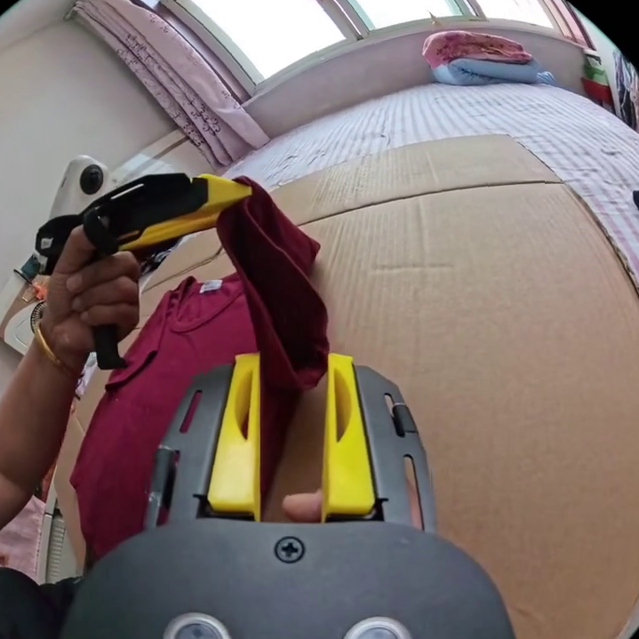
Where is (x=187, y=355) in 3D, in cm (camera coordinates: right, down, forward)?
(-28.2, 7.3, 48.6)

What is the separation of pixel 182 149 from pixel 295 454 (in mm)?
3377

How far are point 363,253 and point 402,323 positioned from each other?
0.592ft

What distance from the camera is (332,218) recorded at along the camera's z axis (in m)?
0.581

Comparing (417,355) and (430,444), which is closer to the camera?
(430,444)

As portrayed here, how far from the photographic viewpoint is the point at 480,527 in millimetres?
143

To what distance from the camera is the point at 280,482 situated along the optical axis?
9.67 inches

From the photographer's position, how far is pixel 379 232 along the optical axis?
1.545ft

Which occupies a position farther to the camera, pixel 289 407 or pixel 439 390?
pixel 289 407

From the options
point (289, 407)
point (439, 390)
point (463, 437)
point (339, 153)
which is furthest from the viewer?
point (339, 153)

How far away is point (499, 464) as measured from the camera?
17.2cm

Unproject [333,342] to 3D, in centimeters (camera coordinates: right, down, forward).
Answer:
(2.1, 3.2, 34.8)

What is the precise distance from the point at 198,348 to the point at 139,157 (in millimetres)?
2821

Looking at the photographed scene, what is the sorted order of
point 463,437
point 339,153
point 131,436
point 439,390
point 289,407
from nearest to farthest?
point 463,437, point 439,390, point 289,407, point 131,436, point 339,153

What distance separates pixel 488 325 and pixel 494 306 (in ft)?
0.101

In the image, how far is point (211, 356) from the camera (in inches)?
17.33

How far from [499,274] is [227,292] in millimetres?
529

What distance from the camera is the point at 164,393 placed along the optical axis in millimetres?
448

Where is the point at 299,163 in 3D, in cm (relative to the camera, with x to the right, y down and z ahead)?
(-8.1, -83.8, 122.3)

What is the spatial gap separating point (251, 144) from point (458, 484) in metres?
3.246

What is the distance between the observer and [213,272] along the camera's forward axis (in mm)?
726

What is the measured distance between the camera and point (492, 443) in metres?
0.186

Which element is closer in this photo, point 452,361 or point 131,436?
point 452,361
